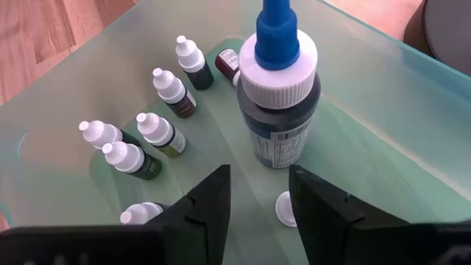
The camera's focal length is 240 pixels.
With only the camera's flash as light, would the blue-capped bottle located at (278, 91) receive more flash light than the small bottle located at (192, 61)? yes
Would choosing the small bottle located at (192, 61) be an error if the request was for whichever of the small bottle located at (192, 61) and the blue-capped bottle located at (278, 91) is further right in the image? yes
If this photo were mirrored horizontally, which would appear on the right, the small bottle located at (192, 61) or the blue-capped bottle located at (278, 91)? the small bottle
